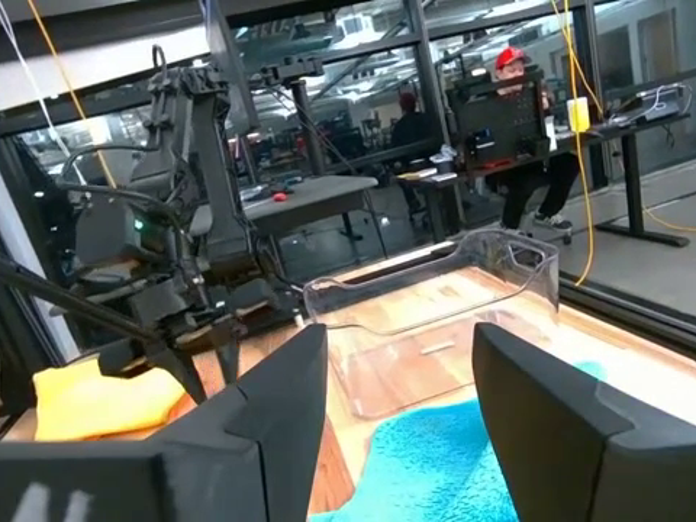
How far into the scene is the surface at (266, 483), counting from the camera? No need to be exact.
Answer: roughly 6 centimeters
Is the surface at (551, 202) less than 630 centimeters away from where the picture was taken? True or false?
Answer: true
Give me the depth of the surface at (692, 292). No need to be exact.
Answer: roughly 228 centimeters
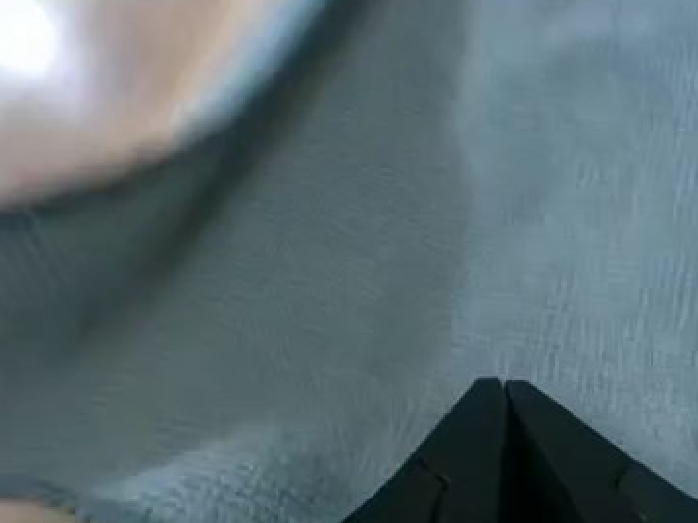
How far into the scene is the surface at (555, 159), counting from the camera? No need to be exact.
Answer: roughly 14 centimeters
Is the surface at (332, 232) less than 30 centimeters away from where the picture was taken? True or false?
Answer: true
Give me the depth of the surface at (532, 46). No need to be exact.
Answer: roughly 16 centimeters
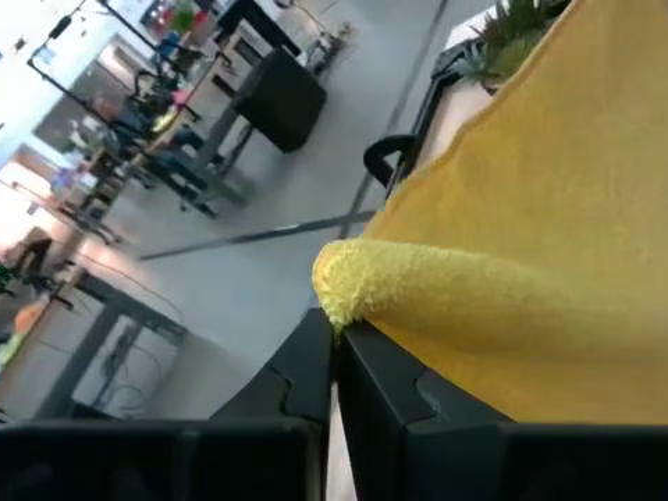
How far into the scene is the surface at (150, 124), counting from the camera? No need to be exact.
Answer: roughly 364 centimeters
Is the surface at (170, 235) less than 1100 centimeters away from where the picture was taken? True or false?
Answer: true
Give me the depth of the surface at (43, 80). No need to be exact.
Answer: roughly 405 centimeters
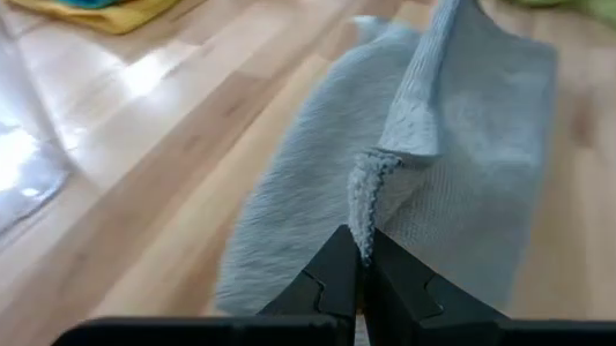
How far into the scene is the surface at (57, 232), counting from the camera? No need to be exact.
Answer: roughly 20 centimeters
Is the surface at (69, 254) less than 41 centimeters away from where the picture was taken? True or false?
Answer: true
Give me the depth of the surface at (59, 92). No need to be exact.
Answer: roughly 28 centimeters
